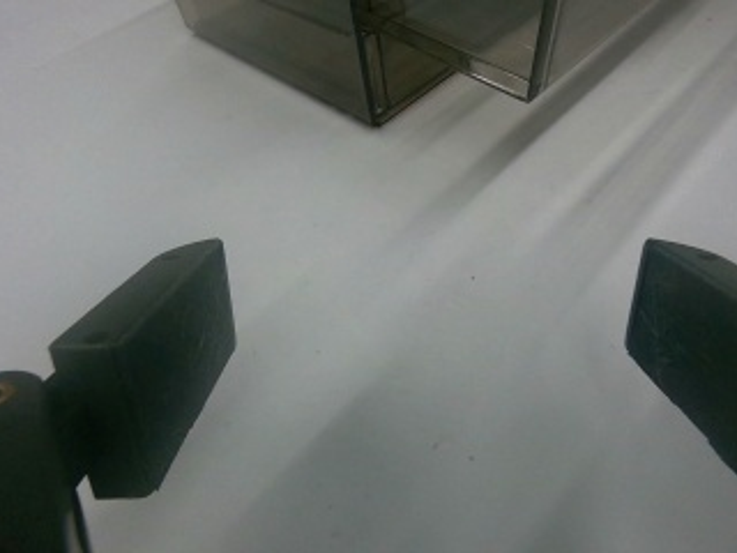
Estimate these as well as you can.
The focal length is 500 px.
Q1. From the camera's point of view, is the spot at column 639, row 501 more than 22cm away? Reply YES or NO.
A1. NO

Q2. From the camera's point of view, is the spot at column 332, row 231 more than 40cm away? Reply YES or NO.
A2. NO

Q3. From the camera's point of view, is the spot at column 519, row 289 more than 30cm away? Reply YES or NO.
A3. NO

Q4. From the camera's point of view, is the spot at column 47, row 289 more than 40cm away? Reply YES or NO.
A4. NO

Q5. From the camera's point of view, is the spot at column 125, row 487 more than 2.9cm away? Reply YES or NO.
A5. YES

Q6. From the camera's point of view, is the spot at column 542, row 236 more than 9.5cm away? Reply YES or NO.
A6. YES

